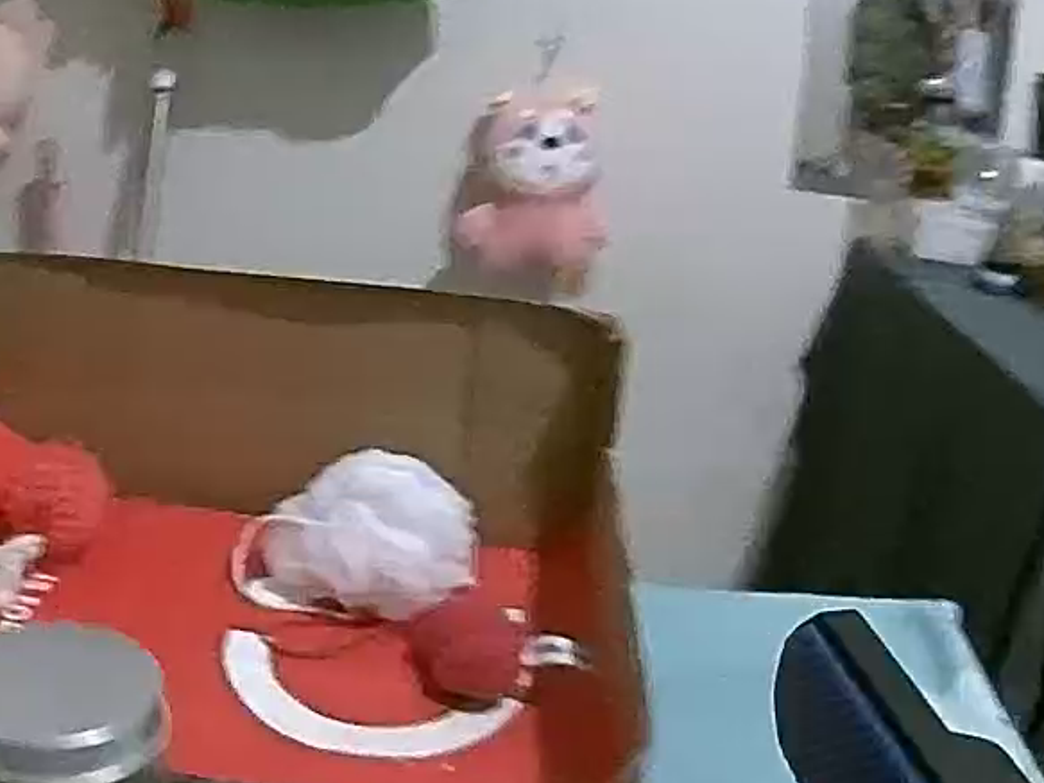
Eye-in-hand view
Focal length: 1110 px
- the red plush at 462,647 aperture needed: 0.047 metres
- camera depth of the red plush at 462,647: 0.452 metres
